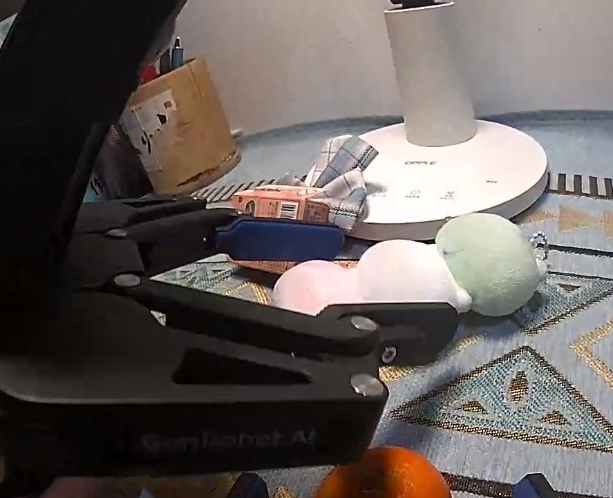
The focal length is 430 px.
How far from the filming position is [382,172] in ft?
0.883

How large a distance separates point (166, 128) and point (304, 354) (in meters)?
0.333

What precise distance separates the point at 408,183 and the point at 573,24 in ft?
0.632

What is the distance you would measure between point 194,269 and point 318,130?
0.651ft

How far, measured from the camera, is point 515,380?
0.137m

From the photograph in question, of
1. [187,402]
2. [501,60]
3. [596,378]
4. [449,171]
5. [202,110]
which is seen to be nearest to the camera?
[187,402]

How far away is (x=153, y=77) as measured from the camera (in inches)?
14.06

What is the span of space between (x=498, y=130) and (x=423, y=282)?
7.27 inches

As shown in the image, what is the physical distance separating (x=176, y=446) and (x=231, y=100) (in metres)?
0.418

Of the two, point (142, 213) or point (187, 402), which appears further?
point (142, 213)

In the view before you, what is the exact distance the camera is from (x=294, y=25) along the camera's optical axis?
1.160ft

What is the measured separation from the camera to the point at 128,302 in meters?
0.087

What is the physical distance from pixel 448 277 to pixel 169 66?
1.080 feet

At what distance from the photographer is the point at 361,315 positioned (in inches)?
4.50

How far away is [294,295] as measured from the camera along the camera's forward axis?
0.173 meters

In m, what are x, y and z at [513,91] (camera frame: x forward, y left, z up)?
(0.302, -0.156, 0.139)

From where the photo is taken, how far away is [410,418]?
5.49 inches

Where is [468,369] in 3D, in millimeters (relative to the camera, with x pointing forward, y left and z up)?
(148, -61, -45)

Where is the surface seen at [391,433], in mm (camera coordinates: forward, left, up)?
(137, -29, -65)

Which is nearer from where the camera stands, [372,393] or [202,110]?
[372,393]

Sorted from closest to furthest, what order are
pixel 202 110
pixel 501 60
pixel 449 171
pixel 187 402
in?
1. pixel 187 402
2. pixel 449 171
3. pixel 501 60
4. pixel 202 110

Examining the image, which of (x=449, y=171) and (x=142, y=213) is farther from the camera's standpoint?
(x=449, y=171)

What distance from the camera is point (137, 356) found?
0.072m
